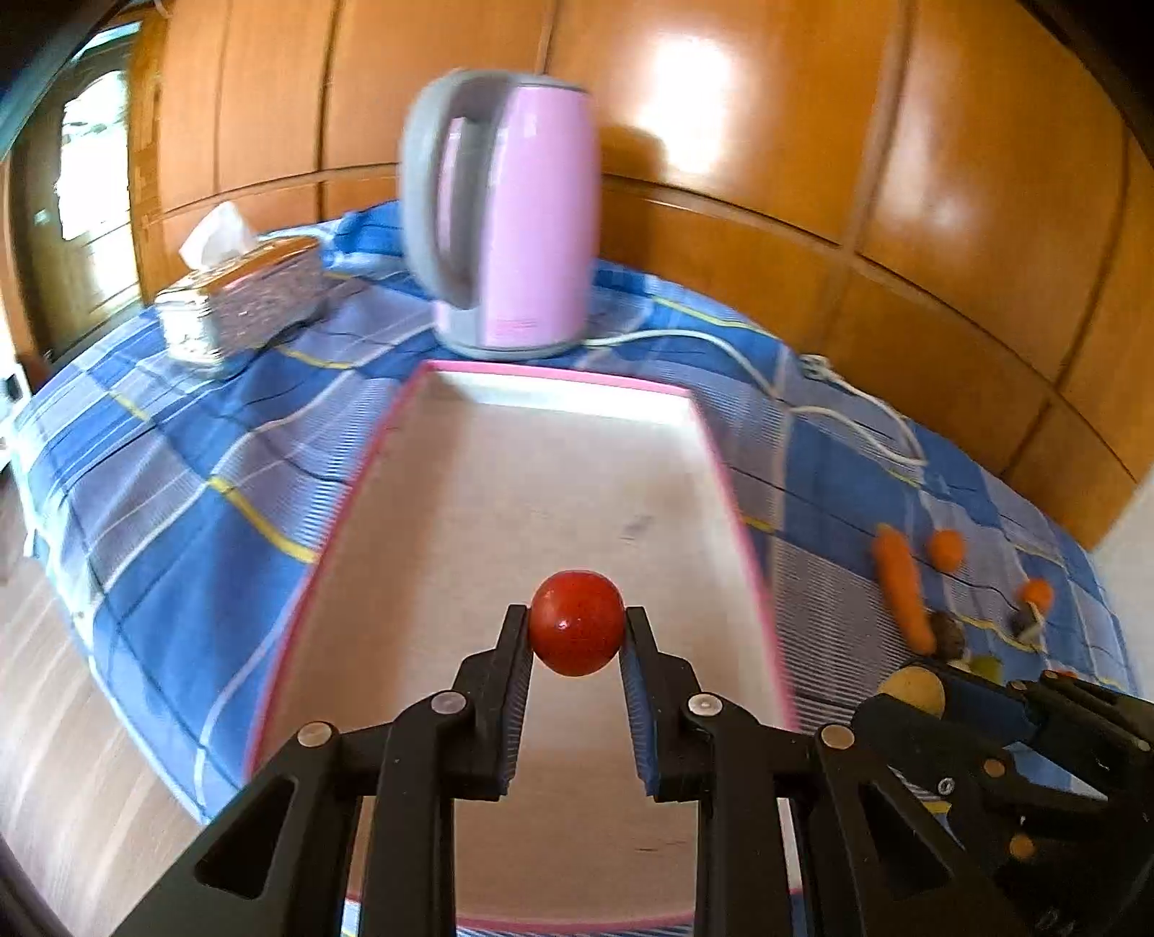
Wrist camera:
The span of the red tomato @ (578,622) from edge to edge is 2.4 centimeters.
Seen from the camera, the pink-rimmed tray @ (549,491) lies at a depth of 24.6 centimeters.
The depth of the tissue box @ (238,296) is 28.2 centimeters.
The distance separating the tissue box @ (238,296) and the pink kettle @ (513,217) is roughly 26.0 centimeters.
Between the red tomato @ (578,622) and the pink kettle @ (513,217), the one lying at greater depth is the pink kettle.
